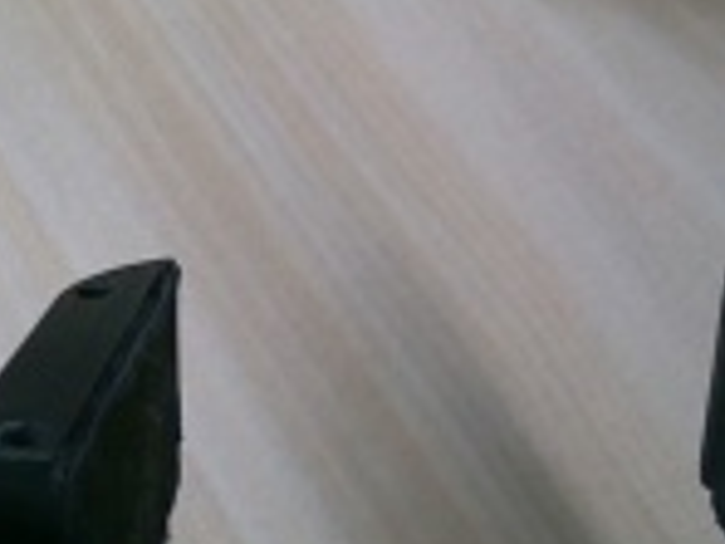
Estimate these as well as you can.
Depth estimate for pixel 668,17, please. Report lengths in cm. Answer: Close to 16.3 cm.
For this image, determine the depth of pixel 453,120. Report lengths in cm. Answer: 16.2 cm from the camera.
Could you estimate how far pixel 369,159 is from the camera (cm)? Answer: Looks like 16.1 cm.
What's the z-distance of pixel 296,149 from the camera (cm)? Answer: It's 16.2 cm away.
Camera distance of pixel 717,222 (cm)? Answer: It's about 15.5 cm away.
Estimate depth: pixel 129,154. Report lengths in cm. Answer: Around 16.4 cm.
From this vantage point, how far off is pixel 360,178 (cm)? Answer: Its depth is about 16.0 cm.
